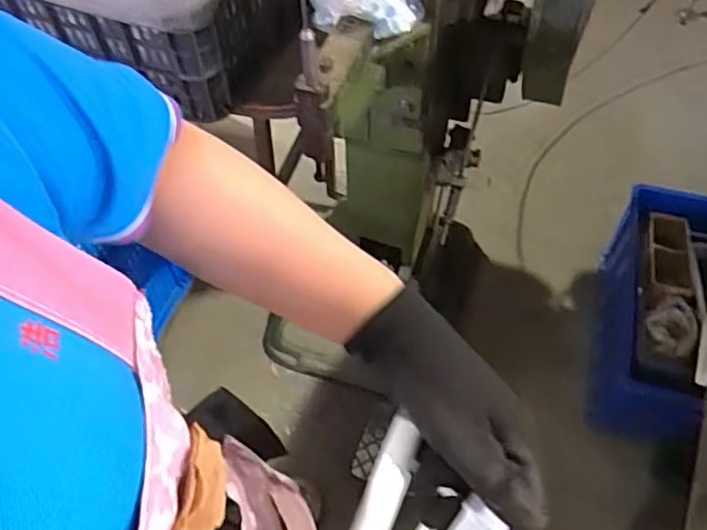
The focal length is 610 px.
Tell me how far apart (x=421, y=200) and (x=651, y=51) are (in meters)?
1.491

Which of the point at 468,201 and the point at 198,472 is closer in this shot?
the point at 198,472

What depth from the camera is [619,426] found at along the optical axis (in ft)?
4.728

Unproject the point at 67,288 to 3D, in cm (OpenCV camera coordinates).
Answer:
(-9.7, 0.8, 20.6)

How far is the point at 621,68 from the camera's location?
2.218 m

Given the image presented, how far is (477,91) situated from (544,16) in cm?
38.9

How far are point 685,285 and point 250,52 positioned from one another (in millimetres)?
1087

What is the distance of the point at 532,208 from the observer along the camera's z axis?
192.6 centimetres

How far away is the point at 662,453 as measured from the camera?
4.516ft

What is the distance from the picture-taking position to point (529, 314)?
5.471 feet

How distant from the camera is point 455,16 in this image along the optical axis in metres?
0.951

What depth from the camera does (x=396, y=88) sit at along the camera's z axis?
1016 mm

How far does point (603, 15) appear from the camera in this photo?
7.206ft

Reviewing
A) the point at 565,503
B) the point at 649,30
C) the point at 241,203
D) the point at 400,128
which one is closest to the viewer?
the point at 241,203

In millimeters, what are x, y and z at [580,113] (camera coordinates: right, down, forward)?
(782, -522, 2084)

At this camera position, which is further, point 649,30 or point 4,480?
point 649,30

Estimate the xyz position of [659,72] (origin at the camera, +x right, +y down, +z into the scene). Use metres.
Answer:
(1.133, -0.717, 2.247)

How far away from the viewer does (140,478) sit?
0.203 m

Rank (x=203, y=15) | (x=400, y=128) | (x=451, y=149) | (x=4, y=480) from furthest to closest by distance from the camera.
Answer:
(x=451, y=149), (x=400, y=128), (x=203, y=15), (x=4, y=480)

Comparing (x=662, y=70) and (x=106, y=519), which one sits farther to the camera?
(x=662, y=70)

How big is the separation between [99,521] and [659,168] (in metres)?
1.969

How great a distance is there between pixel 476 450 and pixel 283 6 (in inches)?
35.77

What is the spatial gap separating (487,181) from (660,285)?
68.1 centimetres
